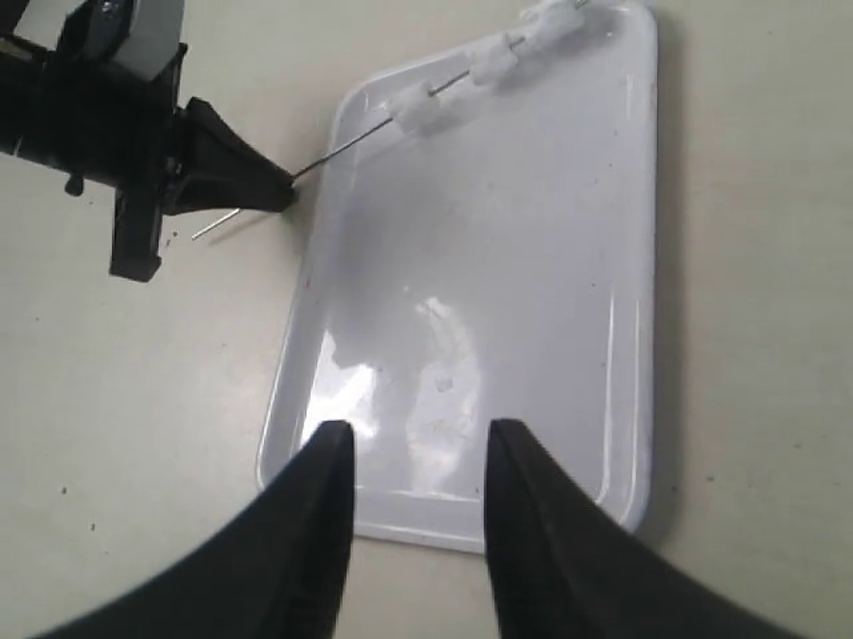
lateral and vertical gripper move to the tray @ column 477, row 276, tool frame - 2.9 centimetres right; 3.1 centimetres down
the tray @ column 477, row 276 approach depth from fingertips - 19.7 centimetres
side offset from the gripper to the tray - 2.9 centimetres right
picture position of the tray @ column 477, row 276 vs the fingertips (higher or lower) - higher
